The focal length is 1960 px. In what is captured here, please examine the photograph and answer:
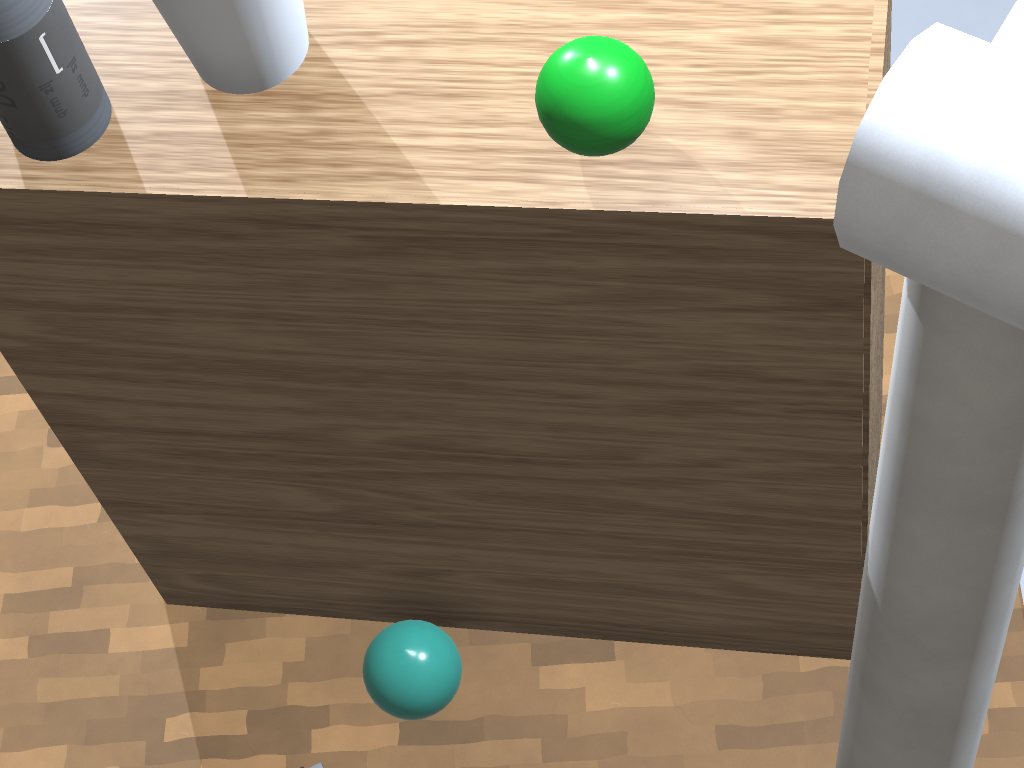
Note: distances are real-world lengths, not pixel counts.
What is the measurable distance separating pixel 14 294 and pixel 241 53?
210 mm

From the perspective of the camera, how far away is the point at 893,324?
1.447 m

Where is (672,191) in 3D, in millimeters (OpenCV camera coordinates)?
(76, -91, 929)

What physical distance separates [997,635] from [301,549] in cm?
55.8

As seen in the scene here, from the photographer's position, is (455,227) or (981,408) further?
(455,227)

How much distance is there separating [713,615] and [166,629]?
395 millimetres

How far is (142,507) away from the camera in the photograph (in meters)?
1.280

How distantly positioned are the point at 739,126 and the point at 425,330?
208 mm

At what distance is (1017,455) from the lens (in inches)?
29.62

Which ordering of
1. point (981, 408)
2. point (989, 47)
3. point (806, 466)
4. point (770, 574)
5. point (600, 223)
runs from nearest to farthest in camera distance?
1. point (989, 47)
2. point (981, 408)
3. point (600, 223)
4. point (806, 466)
5. point (770, 574)

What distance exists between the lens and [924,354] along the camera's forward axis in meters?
0.726

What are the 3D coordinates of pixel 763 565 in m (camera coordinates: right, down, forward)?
(0.156, 0.112, 1.213)

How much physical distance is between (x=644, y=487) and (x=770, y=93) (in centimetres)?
28.8

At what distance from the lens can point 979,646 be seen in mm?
861

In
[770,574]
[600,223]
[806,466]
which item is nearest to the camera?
[600,223]

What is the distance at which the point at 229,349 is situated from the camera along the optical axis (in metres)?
1.092

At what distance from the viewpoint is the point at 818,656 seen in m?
1.313

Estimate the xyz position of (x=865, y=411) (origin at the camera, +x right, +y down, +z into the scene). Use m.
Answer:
(0.189, 0.015, 1.050)

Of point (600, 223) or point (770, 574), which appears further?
point (770, 574)

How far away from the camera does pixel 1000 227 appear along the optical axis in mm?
648

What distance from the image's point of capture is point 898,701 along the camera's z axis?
0.899 m

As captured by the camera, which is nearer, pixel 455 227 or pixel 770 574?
pixel 455 227

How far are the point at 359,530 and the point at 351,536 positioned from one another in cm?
1.2
